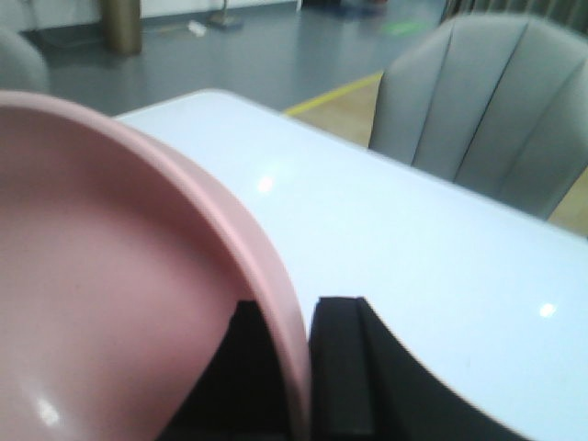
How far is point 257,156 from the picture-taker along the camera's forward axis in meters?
0.698

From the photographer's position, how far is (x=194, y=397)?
0.079m

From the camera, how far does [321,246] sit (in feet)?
1.791

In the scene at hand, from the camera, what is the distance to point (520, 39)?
1052 millimetres

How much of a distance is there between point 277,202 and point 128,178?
48.3cm

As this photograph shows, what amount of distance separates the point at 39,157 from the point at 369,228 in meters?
0.493

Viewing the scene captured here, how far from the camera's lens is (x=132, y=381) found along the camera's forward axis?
14.6 cm

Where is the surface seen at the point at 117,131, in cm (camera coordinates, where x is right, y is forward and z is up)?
(-3.6, 9.4, 1.6)

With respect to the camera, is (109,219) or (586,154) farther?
(586,154)

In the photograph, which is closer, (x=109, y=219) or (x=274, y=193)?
(x=109, y=219)

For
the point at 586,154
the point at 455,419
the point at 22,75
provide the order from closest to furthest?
the point at 455,419 → the point at 22,75 → the point at 586,154

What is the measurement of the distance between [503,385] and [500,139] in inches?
31.95

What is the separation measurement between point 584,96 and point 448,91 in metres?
0.289

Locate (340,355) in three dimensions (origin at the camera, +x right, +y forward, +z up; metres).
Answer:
(0.010, 0.094, -0.030)

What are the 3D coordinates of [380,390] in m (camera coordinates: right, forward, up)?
(0.016, 0.081, -0.032)

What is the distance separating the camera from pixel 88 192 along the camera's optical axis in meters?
0.135

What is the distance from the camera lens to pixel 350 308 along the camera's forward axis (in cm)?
11.3

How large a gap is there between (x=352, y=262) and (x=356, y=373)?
1.457ft

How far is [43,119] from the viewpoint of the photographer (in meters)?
0.109

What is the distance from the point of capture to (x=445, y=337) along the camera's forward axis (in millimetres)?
455

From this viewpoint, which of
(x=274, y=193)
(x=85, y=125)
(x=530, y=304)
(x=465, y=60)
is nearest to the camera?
(x=85, y=125)

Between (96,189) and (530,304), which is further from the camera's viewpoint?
(530,304)
